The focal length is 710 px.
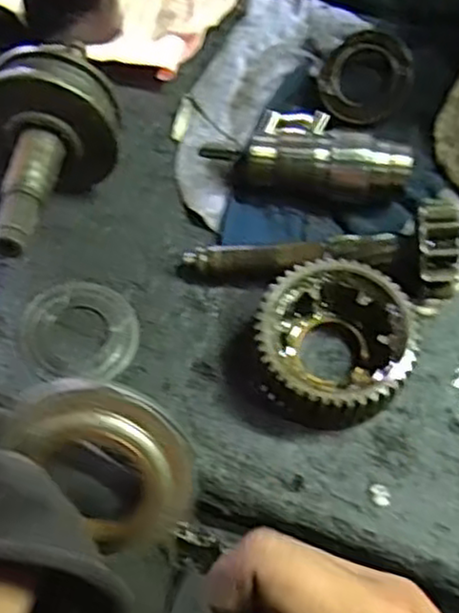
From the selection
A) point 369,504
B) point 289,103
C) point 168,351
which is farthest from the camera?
point 289,103

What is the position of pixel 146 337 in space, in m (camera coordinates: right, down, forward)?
(-0.037, 0.014, 0.308)

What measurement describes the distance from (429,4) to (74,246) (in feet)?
0.754

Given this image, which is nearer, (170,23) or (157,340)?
(157,340)

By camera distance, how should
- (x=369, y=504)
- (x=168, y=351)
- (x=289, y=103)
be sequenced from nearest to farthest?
(x=369, y=504)
(x=168, y=351)
(x=289, y=103)

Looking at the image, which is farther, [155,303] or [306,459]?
[155,303]

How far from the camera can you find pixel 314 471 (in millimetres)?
283

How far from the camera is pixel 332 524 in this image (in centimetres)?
27.4

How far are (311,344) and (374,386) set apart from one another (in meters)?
0.044

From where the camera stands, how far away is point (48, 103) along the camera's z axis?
0.292m

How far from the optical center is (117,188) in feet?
1.114

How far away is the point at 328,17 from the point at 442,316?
16.3 centimetres

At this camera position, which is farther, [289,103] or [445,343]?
[289,103]

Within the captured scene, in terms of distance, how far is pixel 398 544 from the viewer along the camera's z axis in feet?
0.886

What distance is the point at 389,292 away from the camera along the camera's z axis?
0.943ft

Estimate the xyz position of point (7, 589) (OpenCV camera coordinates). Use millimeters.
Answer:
(-53, 67, 160)

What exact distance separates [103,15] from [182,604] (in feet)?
0.918

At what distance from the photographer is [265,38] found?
1.185 ft

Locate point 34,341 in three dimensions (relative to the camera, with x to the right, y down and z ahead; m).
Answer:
(-0.084, 0.016, 0.301)

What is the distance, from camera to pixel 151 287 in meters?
0.319

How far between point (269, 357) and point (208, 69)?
0.531 feet

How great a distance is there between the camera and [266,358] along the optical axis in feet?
0.901

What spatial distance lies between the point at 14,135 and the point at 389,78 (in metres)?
0.168
